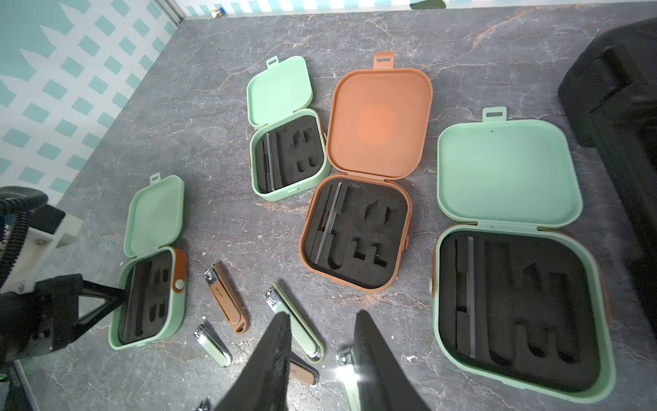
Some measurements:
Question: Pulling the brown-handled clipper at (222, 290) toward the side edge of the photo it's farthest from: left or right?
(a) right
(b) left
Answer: (a) right

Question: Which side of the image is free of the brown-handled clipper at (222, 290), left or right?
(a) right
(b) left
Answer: (a) right

